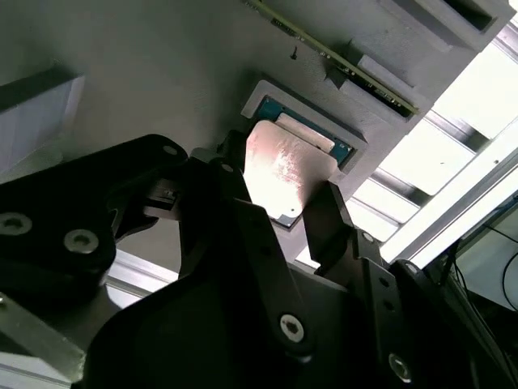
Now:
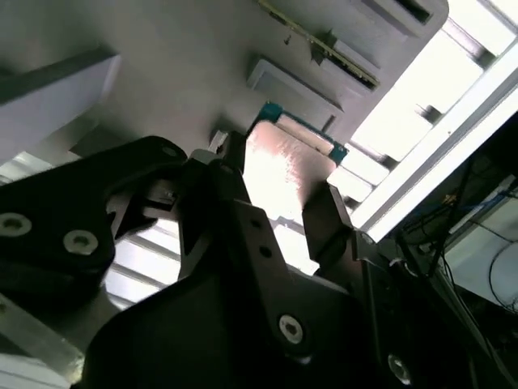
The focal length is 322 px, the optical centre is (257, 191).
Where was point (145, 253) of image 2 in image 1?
[130, 297]
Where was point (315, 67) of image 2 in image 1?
[332, 90]
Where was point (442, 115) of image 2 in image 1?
[488, 141]
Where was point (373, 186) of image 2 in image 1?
[400, 224]
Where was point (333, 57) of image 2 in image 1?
[357, 76]
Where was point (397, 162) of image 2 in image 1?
[430, 196]
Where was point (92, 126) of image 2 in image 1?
[56, 161]
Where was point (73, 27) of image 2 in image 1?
[19, 42]
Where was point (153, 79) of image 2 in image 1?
[126, 105]
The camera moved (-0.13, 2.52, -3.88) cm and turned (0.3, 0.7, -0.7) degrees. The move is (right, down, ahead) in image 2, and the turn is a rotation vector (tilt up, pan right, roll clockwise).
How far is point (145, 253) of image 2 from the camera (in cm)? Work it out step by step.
In image 1: (130, 297)
Lens distortion: small
Corrected for the turn = (130, 297) rotated by (-0.3, -0.7, 0.7) degrees = (124, 298)
Disparity in y = 298 − 253 = 45 px
Pixels from centre = 298 − 191 = 107 px
Depth = (focal length × move down − pixels from centre × move ahead) ÷ disparity = (322 × 2.52 − 107 × (-3.88)) ÷ 45 = (811.44 − (-415.16)) ÷ 45 = 1226.6 ÷ 45 = 27.3 cm
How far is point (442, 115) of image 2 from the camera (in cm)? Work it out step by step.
In image 1: (488, 141)
Lens distortion: small
Corrected for the turn = (488, 141) rotated by (-0.3, -0.7, 0.7) degrees = (482, 146)
Disparity in x = 482 − 442 = 40 px
Pixels from centre = 482 − 257 = 225 px
Depth = (focal length × move right − pixels from centre × move ahead) ÷ disparity = (322 × (-0.13) − 225 × (-3.88)) ÷ 40 = (-41.86 − (-873)) ÷ 40 = 831.14 ÷ 40 = 20.8 cm
